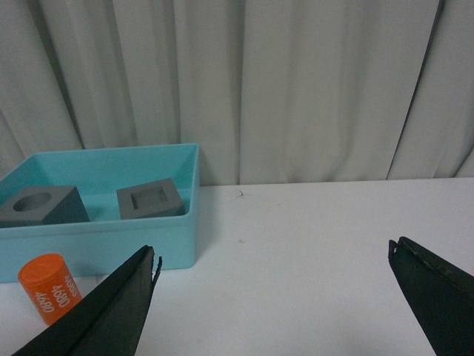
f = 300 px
In the image from the wrist camera, what shift lines the gripper up on the orange cylinder (metres)? Answer in JSON. Use signs: + is left and down.
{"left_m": 0.220, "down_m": 0.192}
Does the end effector have to travel left to line up with the square-recess cube at (153, 199)? Answer in JSON.
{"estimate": true}
How far does the arm still need to advance before the fingertips are even with the box at (96, 246) (metres)? Answer in JSON.
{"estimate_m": 0.222}
State whether the box at (96, 246) appears left or right of the gripper. Answer in JSON.
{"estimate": "left"}
how far do the fingers have to go forward to get to the orange cylinder
In metres, please. Answer in JSON.
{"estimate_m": 0.149}
